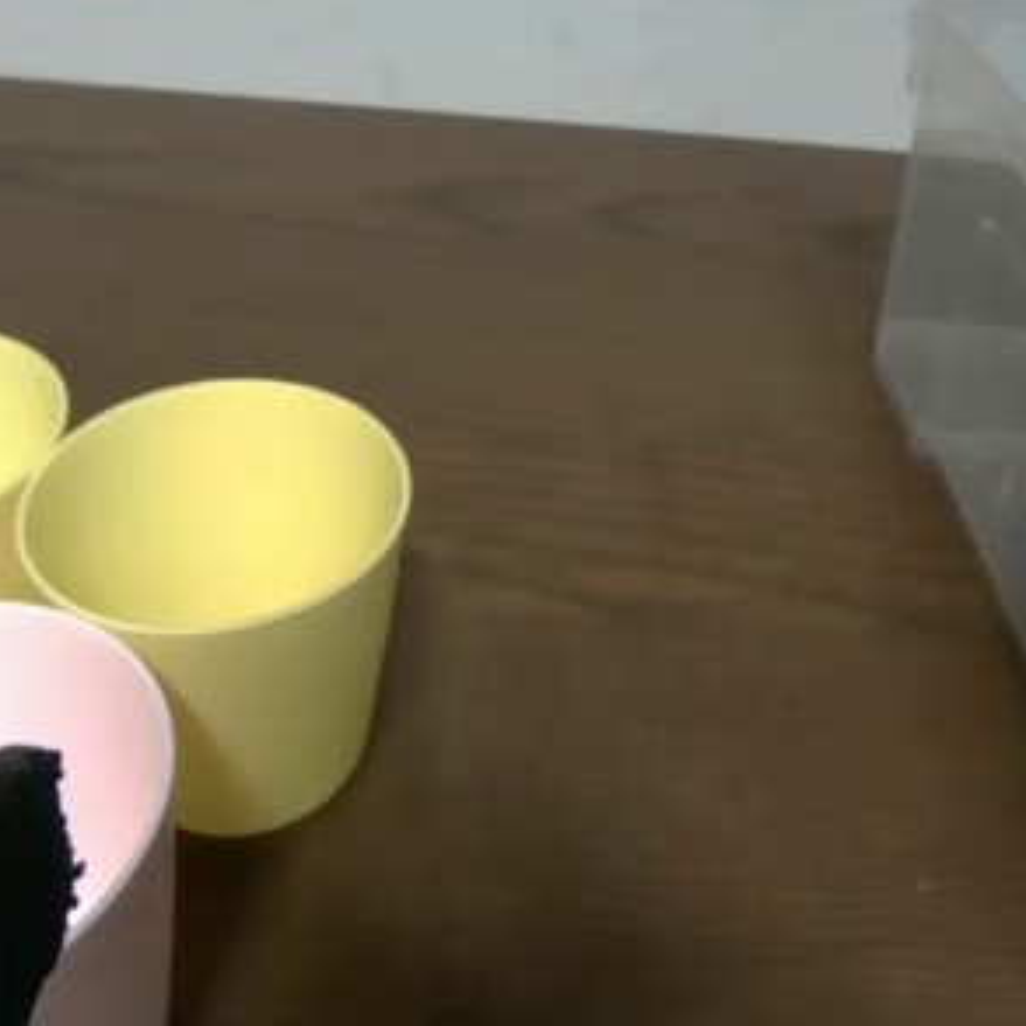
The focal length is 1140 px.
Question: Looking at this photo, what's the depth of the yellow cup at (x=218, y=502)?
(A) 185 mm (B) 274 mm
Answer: (B)

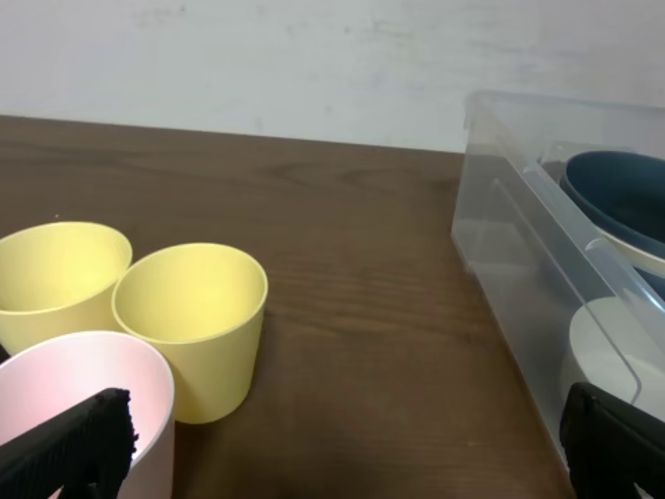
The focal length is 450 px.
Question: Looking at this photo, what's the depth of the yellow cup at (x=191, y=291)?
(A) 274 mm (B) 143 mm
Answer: (A)

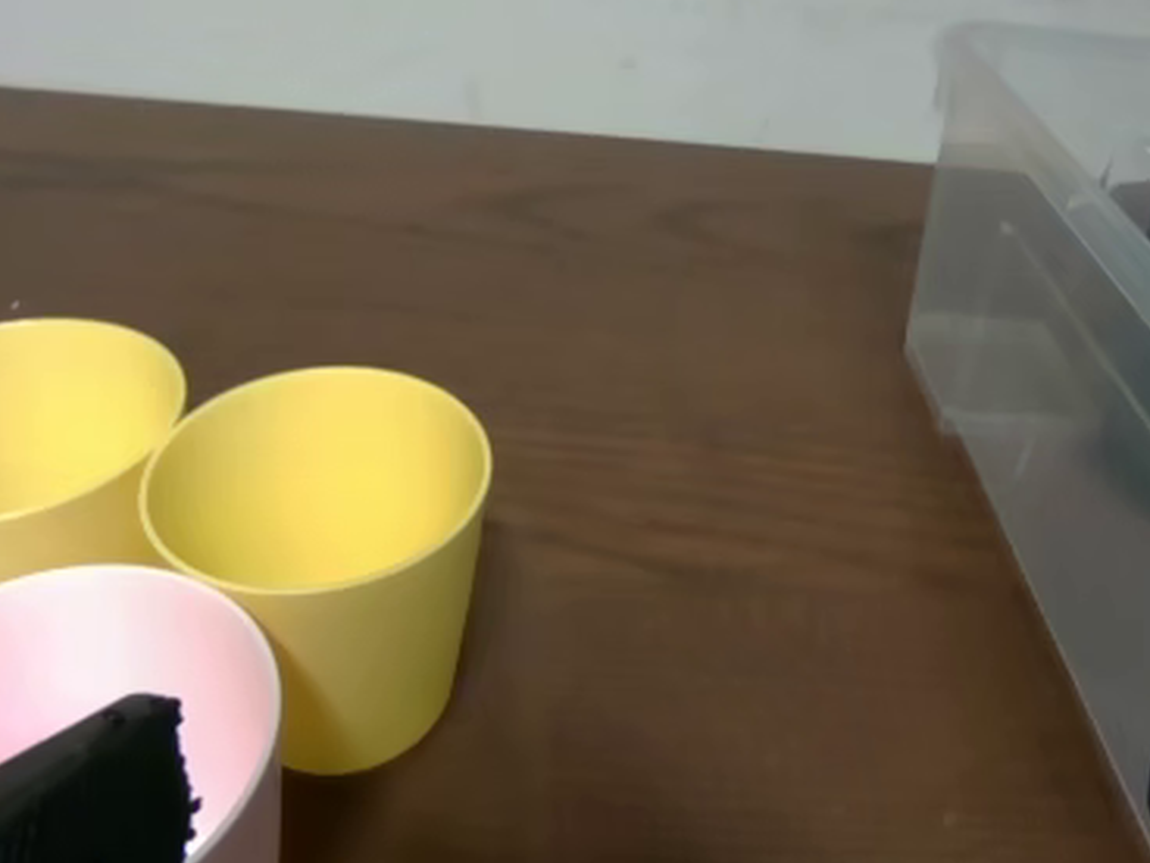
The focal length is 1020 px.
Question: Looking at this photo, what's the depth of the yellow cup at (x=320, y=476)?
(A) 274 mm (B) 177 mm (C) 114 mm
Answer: (A)

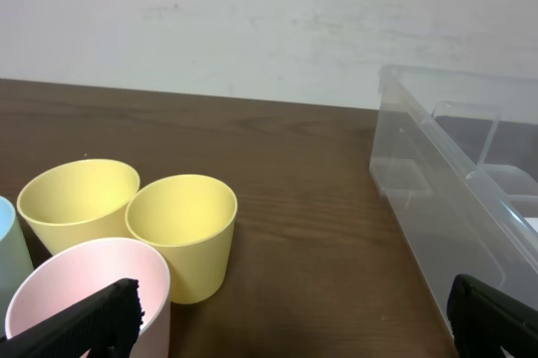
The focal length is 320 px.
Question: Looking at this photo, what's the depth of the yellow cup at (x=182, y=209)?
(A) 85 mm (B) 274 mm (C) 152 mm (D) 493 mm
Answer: (B)

